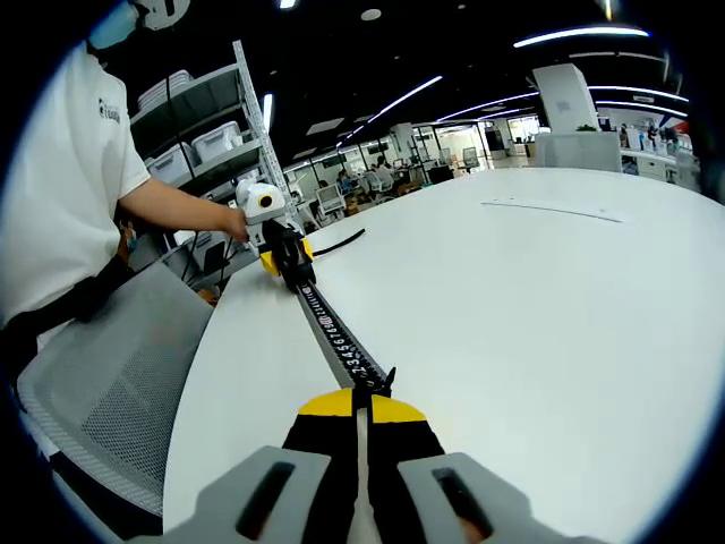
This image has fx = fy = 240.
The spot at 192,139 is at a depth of 126.9cm.
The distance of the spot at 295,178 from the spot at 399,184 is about 242.6cm.
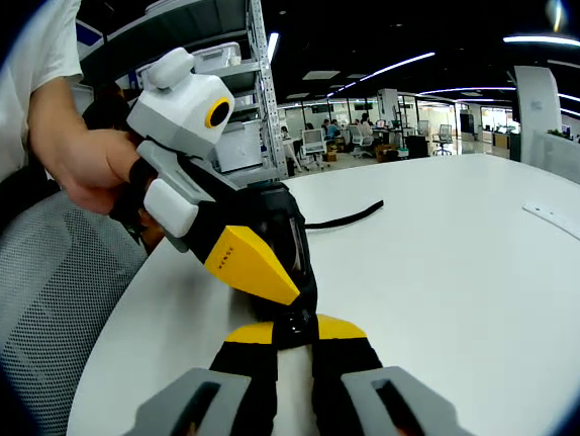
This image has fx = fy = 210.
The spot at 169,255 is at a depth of 26.3cm.
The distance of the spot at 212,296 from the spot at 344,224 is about 16.9cm.
